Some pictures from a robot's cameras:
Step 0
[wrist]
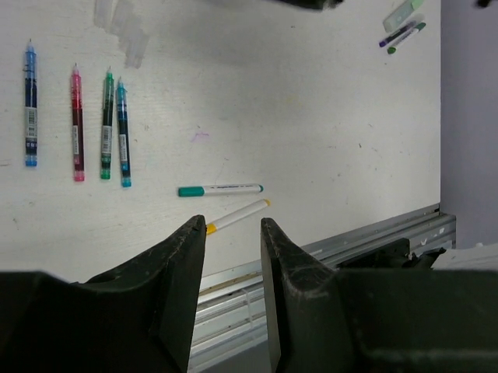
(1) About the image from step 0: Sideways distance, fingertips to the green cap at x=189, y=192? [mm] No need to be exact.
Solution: left by 63 mm
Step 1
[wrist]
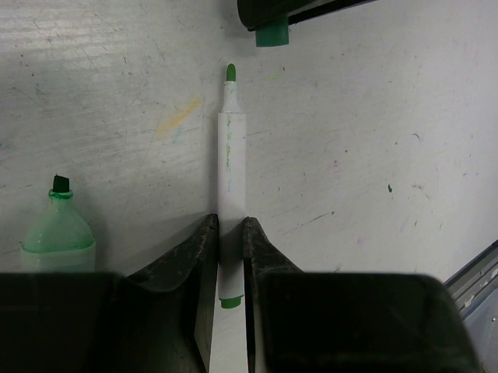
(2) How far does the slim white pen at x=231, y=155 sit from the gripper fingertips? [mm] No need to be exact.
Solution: 34 mm
